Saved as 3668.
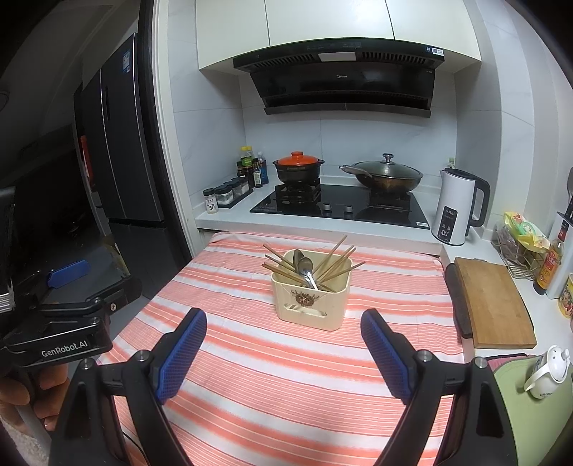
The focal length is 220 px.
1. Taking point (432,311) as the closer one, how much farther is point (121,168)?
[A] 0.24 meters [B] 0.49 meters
B
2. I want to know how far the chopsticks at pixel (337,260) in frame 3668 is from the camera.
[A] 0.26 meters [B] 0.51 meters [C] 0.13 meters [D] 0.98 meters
B
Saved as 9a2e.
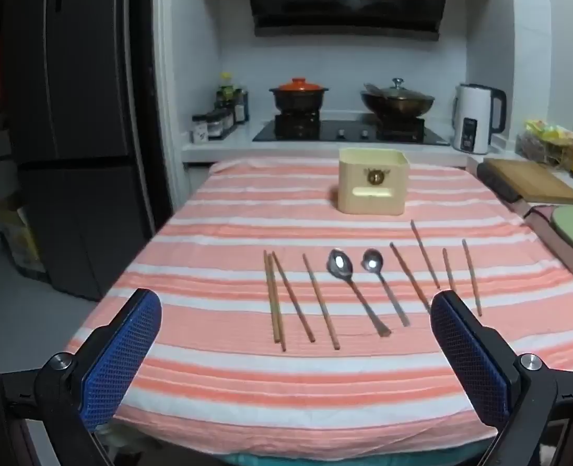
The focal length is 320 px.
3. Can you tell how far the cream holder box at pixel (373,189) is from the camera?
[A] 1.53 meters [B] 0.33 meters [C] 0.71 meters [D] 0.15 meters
C
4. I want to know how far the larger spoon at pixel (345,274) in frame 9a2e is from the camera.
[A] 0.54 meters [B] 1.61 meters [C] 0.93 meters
A
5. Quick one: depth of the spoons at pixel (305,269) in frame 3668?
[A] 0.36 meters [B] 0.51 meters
B
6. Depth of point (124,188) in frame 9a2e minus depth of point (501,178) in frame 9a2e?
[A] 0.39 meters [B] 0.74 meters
A
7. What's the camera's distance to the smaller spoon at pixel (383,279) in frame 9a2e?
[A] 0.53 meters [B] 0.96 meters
A
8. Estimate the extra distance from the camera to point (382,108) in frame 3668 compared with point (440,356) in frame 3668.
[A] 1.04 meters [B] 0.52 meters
B
